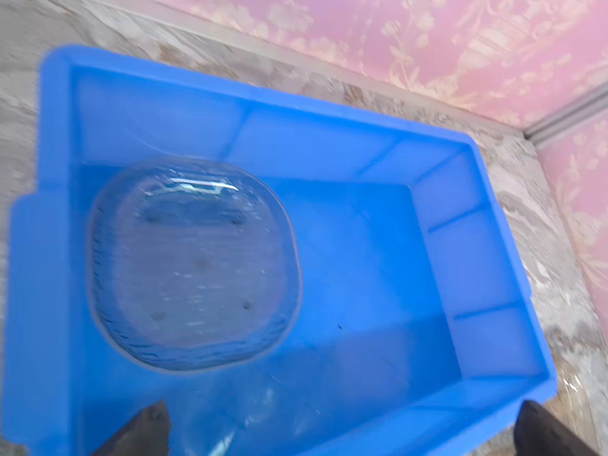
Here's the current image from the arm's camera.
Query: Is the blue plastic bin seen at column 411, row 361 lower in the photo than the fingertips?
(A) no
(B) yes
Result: A
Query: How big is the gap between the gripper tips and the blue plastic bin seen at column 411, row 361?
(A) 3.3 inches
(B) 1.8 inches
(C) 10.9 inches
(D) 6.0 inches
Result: C
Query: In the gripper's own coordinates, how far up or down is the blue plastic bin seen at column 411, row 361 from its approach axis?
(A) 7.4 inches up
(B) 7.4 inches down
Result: B
